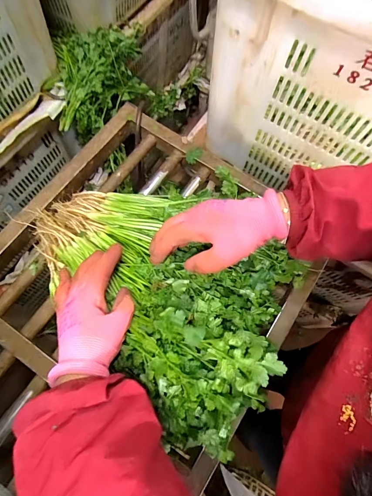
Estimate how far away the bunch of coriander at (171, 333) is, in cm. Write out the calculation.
Opposite edges: (45, 209), (231, 455)
True span: about 41.2 cm
Span in pixels = sqrt((231 - 45)^2 + (455 - 209)^2) = 308 px
Focal length: about 300 px
Distance from the camera = focal length * true span / span in pixels = 300 * 41.2 / 308 = 40.1 cm
